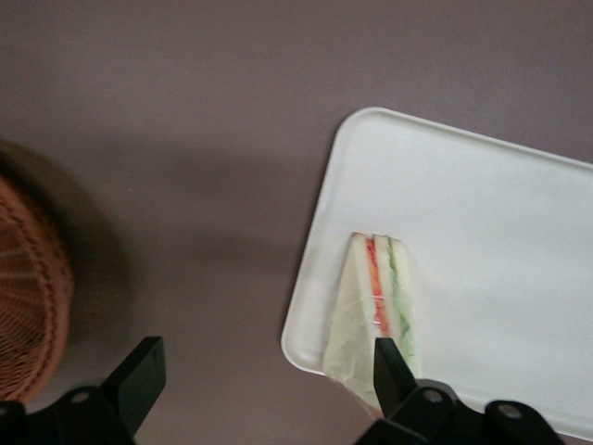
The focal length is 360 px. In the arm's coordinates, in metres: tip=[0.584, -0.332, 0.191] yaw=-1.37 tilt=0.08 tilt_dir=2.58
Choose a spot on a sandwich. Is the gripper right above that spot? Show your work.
Sandwich: at (379, 296)
Going straight down, the gripper lands at: (295, 238)
Error right in the image ≈ 0.074 m
Error up in the image ≈ -0.041 m
Image right, in the arm's axes = (cos(yaw), sin(yaw)) = (cos(-1.37), sin(-1.37)) = (0.199, -0.980)
Image up, in the arm's axes = (-sin(yaw), cos(yaw)) = (0.980, 0.199)
Move = error right × image right + error up × image up = 0.074 × (0.199, -0.980) + (-0.041) × (0.980, 0.199) = (-0.025, -0.081) m
New position = tip + move = (0.584, -0.332) + (-0.025, -0.081) = (0.559, -0.413) m
Length of the move = √((-0.025)² + (-0.081)²) = 0.085 m
Lined up (within 0.02 m)? 0.085 ≥ 0.02, so no
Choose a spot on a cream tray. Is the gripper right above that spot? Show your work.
Cream tray: at (499, 240)
Going straight down, the gripper lands at: (295, 238)
Error right in the image ≈ 0.192 m
Error up in the image ≈ -0.001 m
Image right, in the arm's axes = (cos(yaw), sin(yaw)) = (cos(-1.37), sin(-1.37)) = (0.199, -0.980)
Image up, in the arm's axes = (-sin(yaw), cos(yaw)) = (0.980, 0.199)
Move = error right × image right + error up × image up = 0.192 × (0.199, -0.980) + (-0.001) × (0.980, 0.199) = (0.037, -0.188) m
New position = tip + move = (0.584, -0.332) + (0.037, -0.188) = (0.621, -0.520) m
Length of the move = √(0.037² + (-0.188)²) = 0.192 m
Lined up (within 0.02 m)? 0.192 ≥ 0.02, so no
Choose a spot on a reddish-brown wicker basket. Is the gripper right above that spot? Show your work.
Reddish-brown wicker basket: at (28, 306)
Going straight down, the gripper lands at: (295, 238)
Error right in the image ≈ -0.270 m
Error up in the image ≈ -0.067 m
Image right, in the arm's axes = (cos(yaw), sin(yaw)) = (cos(-1.37), sin(-1.37)) = (0.199, -0.980)
Image up, in the arm's axes = (-sin(yaw), cos(yaw)) = (0.980, 0.199)
Move = error right × image right + error up × image up = -0.270 × (0.199, -0.980) + (-0.067) × (0.980, 0.199) = (-0.119, 0.251) m
New position = tip + move = (0.584, -0.332) + (-0.119, 0.251) = (0.465, -0.081) m
Length of the move = √((-0.119)² + 0.251²) = 0.278 m
Lined up (within 0.02 m)? 0.278 ≥ 0.02, so no
